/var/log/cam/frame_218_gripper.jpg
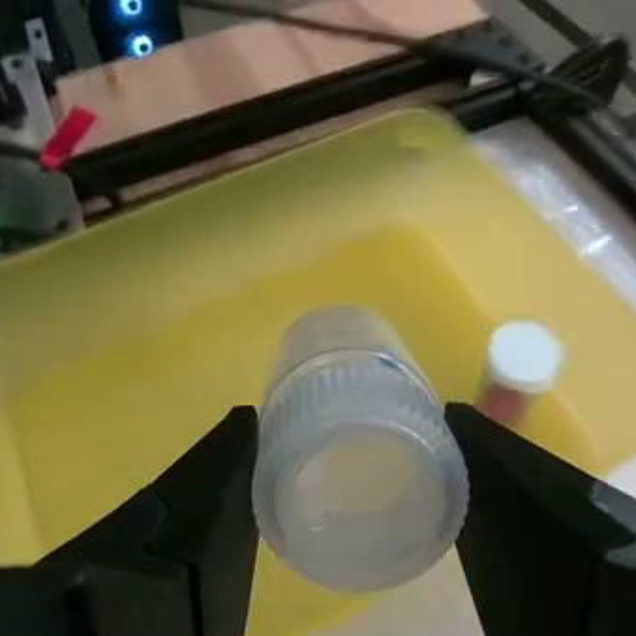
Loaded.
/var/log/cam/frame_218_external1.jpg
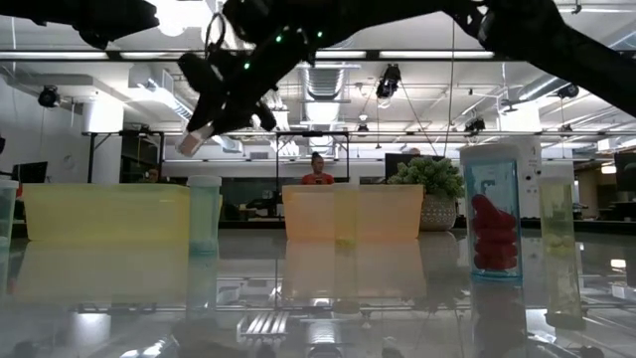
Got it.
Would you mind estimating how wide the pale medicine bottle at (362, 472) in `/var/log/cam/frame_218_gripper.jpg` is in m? 0.030
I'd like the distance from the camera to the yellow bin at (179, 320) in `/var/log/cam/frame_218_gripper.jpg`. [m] 0.306
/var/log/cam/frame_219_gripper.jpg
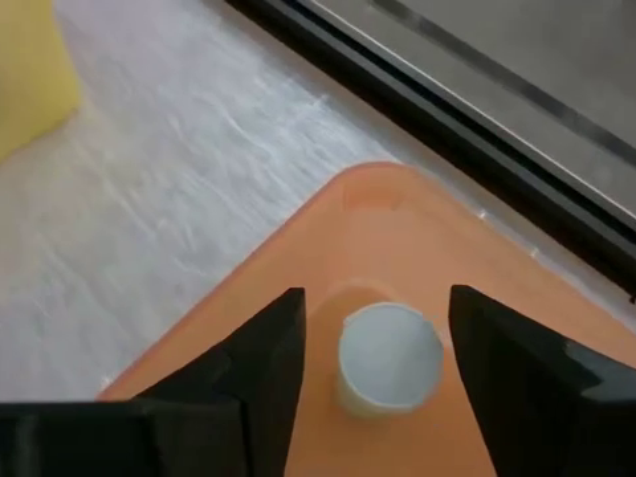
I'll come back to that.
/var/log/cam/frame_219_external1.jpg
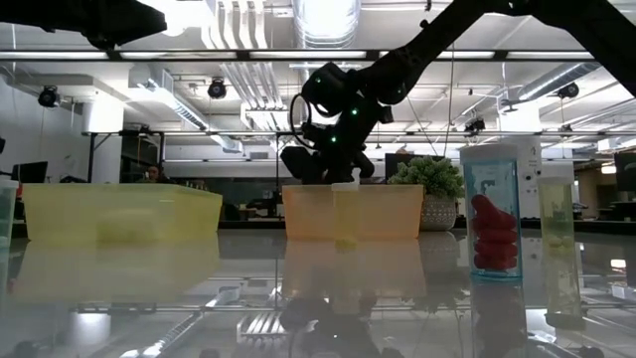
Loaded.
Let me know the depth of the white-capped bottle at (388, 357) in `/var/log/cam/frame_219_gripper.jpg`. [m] 0.109
